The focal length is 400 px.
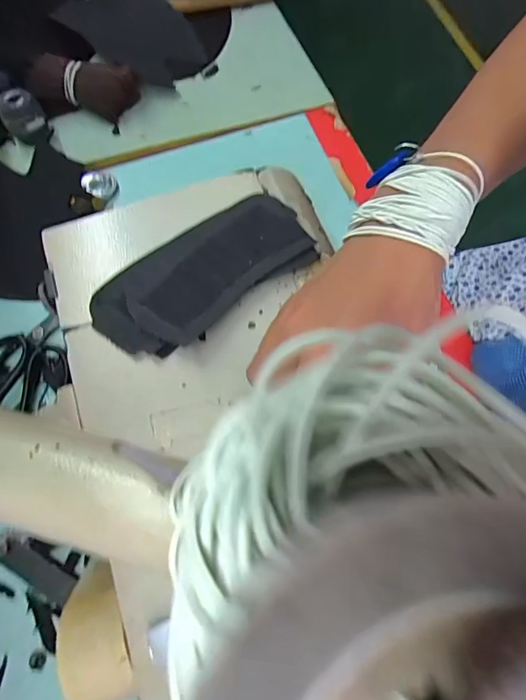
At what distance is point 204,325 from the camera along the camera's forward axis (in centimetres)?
27.9

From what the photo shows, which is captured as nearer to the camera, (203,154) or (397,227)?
(397,227)

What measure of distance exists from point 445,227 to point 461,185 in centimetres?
2.3

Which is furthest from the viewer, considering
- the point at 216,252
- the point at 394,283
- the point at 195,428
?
the point at 216,252

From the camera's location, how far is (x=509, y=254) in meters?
0.443

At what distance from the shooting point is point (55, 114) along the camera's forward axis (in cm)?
53.2

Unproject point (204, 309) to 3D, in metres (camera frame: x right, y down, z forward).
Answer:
(-0.041, -0.028, 0.281)

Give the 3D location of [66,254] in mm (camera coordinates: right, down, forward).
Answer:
(-150, -73, 308)

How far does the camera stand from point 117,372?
10.89 inches

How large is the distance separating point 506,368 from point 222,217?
0.274 m

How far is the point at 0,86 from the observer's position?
475 millimetres

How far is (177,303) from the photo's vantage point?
0.921 ft

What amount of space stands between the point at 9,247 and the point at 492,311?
535 mm

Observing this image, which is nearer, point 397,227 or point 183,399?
point 397,227

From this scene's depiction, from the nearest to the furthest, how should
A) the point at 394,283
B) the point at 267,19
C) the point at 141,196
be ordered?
the point at 394,283
the point at 141,196
the point at 267,19

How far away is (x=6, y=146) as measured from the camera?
1.659 ft

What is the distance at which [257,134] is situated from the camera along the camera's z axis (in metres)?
0.546

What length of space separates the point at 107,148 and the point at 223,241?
13.26 inches

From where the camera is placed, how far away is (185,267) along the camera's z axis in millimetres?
290

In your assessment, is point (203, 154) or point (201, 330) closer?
point (201, 330)

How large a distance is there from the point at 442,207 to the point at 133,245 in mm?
216

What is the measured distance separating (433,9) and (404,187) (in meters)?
2.350

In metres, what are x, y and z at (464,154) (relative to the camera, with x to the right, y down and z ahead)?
(0.101, -0.098, 0.203)
